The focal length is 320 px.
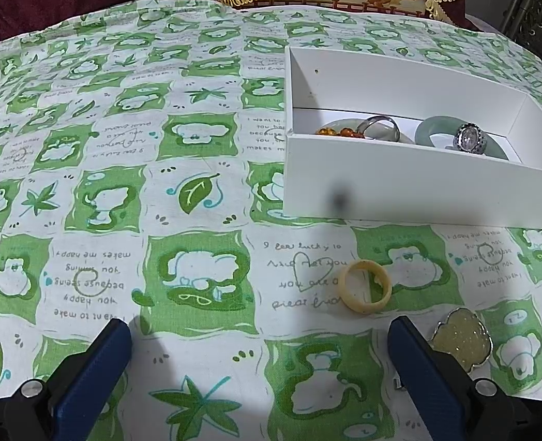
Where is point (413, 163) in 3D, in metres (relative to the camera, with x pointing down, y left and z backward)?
(-0.023, -0.057, -0.116)

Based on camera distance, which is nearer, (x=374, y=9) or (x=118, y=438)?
(x=118, y=438)

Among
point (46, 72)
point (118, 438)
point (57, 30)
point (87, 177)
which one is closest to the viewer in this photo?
point (118, 438)

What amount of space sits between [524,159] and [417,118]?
0.302 ft

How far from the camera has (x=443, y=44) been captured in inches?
12.27

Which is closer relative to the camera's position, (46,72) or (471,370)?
(471,370)

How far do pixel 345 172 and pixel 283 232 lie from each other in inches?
1.46

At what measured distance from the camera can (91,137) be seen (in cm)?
17.8

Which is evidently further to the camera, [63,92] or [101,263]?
[63,92]

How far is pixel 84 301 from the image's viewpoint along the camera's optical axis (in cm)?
11.2

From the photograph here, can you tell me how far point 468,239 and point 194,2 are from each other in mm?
403

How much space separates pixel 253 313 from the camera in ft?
0.377

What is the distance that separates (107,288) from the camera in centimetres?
11.7

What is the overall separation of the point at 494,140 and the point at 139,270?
0.747 ft

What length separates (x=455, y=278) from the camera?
4.91 inches

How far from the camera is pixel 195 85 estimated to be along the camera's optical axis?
216 millimetres

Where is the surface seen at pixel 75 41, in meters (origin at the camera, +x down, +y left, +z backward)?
(-0.240, 0.254, -0.313)

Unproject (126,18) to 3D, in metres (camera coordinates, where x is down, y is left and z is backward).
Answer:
(-0.261, 0.181, -0.317)

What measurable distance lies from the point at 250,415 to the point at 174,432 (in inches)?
1.06

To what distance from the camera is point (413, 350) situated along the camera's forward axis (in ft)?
0.287

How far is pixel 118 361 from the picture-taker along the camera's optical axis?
91mm

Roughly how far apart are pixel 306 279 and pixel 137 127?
14.0 cm

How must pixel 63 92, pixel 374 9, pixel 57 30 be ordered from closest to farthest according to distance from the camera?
pixel 63 92
pixel 57 30
pixel 374 9
